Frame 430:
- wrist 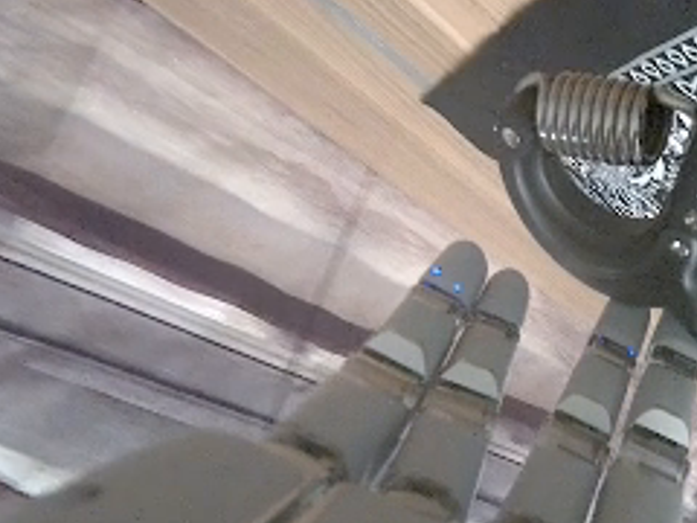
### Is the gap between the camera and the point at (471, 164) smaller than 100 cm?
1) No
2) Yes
2) Yes

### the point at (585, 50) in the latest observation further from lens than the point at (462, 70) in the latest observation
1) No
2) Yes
1) No

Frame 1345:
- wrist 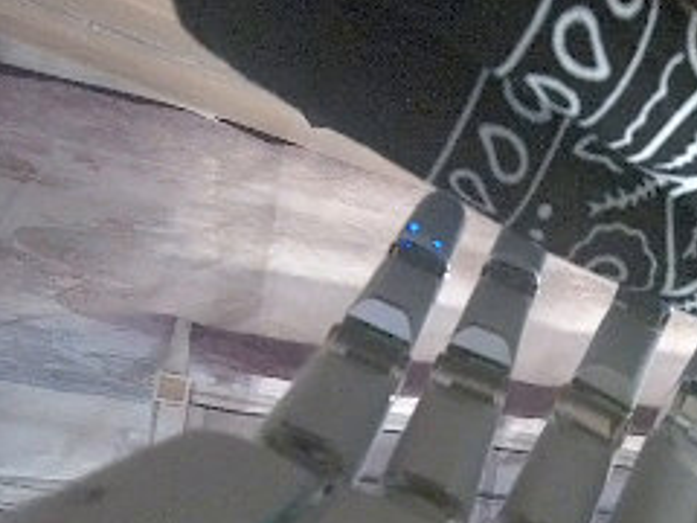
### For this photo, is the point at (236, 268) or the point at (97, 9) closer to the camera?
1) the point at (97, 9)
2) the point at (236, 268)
1) the point at (97, 9)

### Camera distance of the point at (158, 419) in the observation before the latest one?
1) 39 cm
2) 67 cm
2) 67 cm

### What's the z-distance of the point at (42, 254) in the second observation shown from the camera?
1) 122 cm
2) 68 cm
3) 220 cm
2) 68 cm

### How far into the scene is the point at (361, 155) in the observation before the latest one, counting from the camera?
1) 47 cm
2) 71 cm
2) 71 cm

